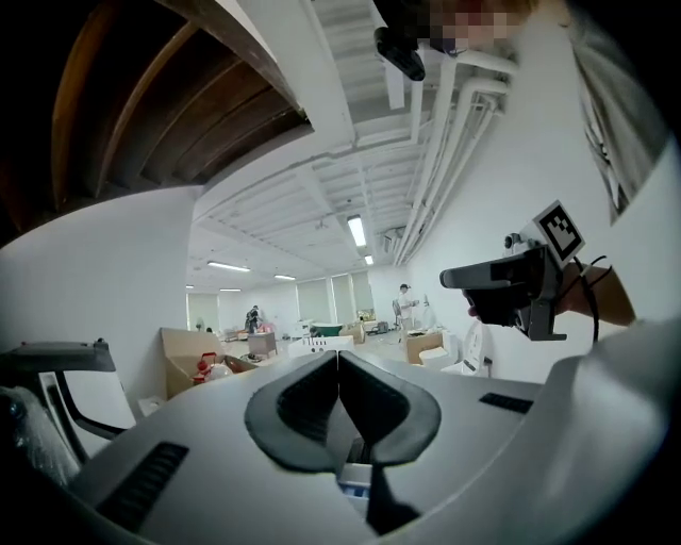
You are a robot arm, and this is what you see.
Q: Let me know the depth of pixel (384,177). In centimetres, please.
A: 179.8 cm, roughly.
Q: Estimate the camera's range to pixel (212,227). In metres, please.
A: Pixel (212,227) sits about 1.962 m away.
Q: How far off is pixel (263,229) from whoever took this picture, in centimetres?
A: Its depth is about 267.7 cm.
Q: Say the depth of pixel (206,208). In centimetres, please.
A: Estimated at 140.4 cm.
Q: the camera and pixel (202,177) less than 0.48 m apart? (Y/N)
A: N
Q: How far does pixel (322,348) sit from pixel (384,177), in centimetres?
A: About 344.5 cm apart.
